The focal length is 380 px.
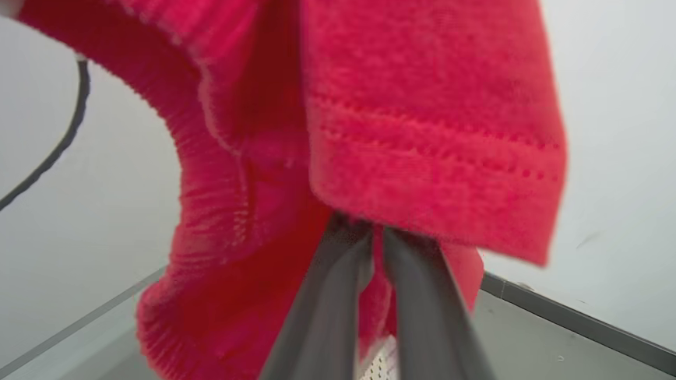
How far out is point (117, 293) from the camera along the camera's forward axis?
25.06 inches

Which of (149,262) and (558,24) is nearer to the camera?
(558,24)

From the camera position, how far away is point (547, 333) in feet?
1.833

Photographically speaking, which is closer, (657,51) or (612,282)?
(657,51)

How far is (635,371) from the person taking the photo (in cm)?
50.1

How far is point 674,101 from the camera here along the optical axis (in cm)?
39.2

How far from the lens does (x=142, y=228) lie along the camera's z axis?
66.0 centimetres

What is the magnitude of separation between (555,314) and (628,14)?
40.4cm

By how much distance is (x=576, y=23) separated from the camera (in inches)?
16.63

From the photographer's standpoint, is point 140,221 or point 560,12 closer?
point 560,12

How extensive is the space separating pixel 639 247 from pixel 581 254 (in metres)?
0.068

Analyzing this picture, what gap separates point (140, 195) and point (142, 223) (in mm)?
47

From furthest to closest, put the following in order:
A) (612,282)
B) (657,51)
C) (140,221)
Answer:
(140,221) → (612,282) → (657,51)

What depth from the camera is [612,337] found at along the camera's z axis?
1.665 ft

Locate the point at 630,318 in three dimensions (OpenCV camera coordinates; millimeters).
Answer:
(391, 172, 486)

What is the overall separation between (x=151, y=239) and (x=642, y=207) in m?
0.727

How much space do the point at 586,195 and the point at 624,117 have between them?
0.106 meters

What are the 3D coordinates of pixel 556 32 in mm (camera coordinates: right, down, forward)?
(257, -186, 437)

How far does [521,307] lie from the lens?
57.6 cm

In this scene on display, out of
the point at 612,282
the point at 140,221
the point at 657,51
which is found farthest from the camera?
the point at 140,221

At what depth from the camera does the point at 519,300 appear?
1.879 ft

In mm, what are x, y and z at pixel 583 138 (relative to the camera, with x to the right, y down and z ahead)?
(304, -64, 458)

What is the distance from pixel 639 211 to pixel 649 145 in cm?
8.2
